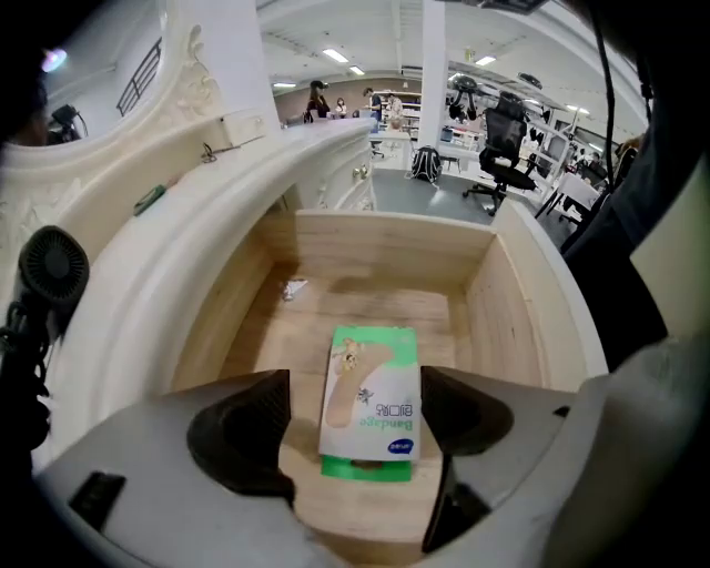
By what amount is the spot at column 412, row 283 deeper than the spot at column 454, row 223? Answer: Close to 6.4cm.
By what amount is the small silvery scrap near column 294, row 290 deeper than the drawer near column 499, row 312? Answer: Close to 7.9cm.
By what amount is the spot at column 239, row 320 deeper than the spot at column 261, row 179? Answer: Close to 7.9cm.
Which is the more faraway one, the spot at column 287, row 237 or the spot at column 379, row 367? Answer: the spot at column 287, row 237
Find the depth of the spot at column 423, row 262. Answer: It's 17.0cm away.
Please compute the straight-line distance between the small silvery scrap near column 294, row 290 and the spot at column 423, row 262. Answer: Just about 15.2cm.
